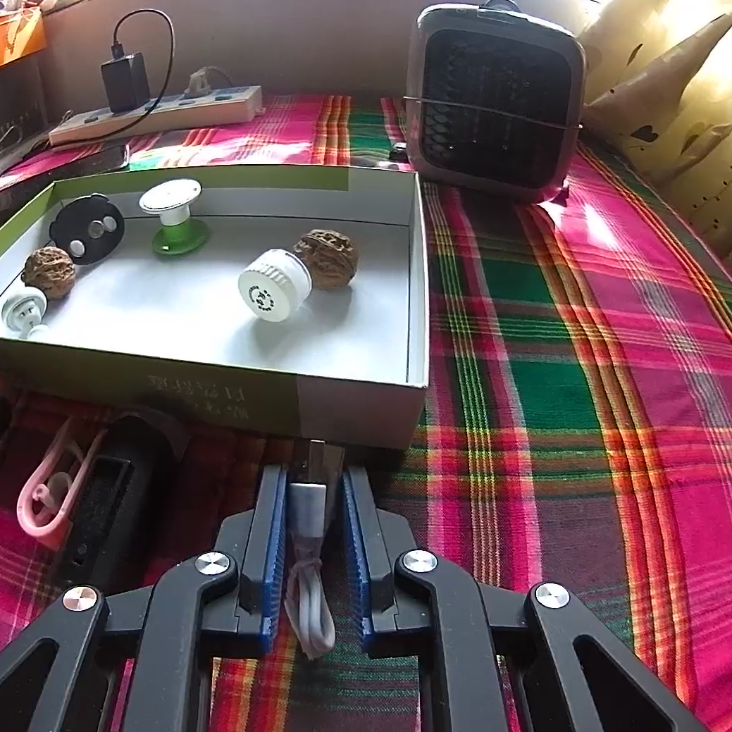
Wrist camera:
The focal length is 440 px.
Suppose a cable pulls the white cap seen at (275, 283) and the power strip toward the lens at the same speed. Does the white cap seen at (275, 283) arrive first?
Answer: yes
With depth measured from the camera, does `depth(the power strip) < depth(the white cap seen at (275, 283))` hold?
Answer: no
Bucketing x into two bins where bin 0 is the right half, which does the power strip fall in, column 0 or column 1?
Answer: column 1
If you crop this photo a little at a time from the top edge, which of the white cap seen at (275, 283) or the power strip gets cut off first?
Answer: the power strip
